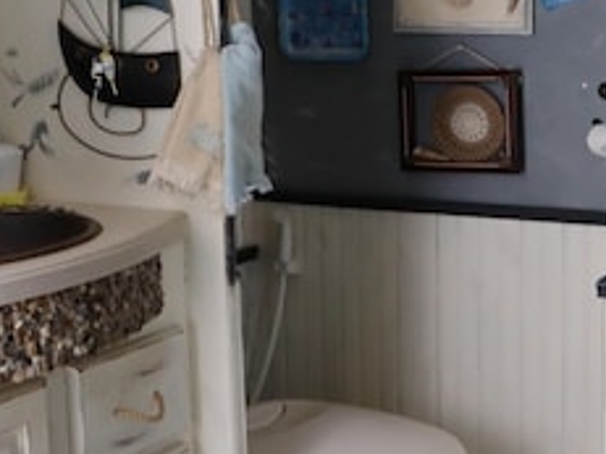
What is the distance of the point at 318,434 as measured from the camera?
10.1 ft

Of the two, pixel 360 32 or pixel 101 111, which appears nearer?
pixel 101 111

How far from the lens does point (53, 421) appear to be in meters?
2.40

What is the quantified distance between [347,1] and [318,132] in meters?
0.34

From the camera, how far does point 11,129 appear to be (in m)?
2.86

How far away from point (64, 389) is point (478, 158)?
1.30m

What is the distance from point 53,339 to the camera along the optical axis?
7.49 feet

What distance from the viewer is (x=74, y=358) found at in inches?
92.9

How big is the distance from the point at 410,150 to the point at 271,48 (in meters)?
0.43

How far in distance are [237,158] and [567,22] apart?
96cm

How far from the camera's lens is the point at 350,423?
315 centimetres

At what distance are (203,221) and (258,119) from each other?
0.67 feet

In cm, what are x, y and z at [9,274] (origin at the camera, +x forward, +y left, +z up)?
(219, 41, -6)

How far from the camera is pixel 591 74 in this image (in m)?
3.22

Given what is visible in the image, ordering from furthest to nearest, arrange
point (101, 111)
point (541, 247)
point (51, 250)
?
point (541, 247), point (101, 111), point (51, 250)

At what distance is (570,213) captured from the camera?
130 inches

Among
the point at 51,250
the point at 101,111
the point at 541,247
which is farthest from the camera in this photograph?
the point at 541,247

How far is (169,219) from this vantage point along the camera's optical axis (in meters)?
2.60

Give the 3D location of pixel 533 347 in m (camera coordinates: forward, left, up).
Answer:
(3.38, -0.52, -0.27)

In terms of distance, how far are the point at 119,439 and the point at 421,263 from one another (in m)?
1.15

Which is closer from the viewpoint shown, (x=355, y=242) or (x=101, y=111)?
(x=101, y=111)

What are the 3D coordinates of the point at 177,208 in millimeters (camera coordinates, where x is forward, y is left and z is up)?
(2688, 220, 34)
